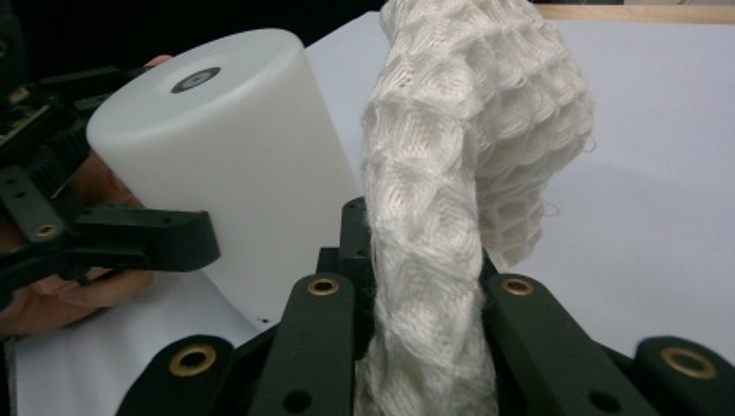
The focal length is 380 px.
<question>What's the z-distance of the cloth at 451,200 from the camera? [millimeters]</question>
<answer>roughly 69 mm</answer>
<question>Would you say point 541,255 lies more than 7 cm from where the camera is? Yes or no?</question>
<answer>yes</answer>
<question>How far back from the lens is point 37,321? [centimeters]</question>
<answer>roughly 21.1 cm</answer>
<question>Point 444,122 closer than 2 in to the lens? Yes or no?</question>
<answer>no</answer>
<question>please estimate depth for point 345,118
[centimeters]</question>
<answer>roughly 33.7 cm</answer>
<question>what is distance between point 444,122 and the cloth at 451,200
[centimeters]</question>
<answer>roughly 1.5 cm</answer>
